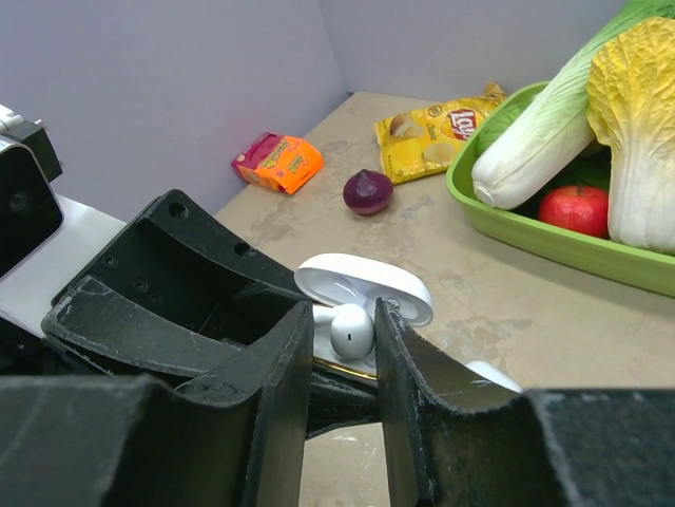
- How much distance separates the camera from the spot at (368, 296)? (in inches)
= 5.9
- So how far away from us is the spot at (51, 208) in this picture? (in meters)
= 0.157
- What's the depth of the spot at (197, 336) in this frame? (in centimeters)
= 15.1
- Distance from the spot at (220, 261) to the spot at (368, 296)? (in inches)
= 2.6
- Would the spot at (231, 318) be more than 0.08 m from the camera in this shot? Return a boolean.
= True
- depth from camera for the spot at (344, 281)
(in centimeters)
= 14.9
